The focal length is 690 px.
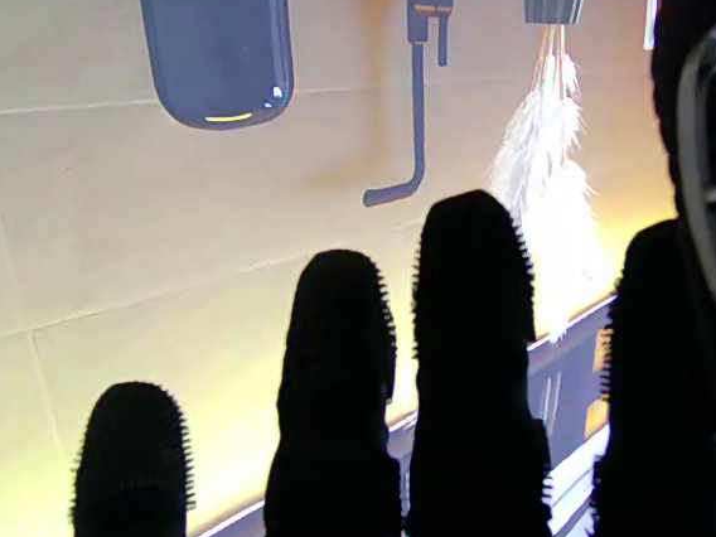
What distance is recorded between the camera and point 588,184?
71.4cm

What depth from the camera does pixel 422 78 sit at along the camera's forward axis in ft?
1.68

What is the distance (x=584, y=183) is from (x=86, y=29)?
51.0 cm

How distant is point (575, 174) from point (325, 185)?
1.091 ft

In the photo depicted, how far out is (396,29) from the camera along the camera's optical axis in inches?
18.97

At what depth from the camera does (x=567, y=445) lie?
32.46 inches

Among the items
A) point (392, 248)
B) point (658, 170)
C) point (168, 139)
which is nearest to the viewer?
point (168, 139)

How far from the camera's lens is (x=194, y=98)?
39.1cm

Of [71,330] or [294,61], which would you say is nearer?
[71,330]

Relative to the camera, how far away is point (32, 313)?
0.35 metres

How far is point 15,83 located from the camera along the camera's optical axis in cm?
33.3

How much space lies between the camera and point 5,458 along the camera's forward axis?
1.174ft

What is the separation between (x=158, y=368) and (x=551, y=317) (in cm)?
44.8

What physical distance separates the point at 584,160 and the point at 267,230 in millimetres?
395

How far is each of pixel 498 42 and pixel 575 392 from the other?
442 mm

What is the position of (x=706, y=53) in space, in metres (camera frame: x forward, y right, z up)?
(0.094, 0.049, 0.030)

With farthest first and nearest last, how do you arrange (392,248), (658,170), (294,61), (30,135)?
(658,170)
(392,248)
(294,61)
(30,135)

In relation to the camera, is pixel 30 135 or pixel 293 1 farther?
pixel 293 1

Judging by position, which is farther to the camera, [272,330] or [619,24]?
[619,24]

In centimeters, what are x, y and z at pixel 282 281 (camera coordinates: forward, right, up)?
(46.0, -4.7, -1.0)

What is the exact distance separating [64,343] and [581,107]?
516 millimetres

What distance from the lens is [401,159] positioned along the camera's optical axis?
1.681 feet

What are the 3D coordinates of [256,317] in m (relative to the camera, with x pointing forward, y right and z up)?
(0.450, -0.063, -0.032)
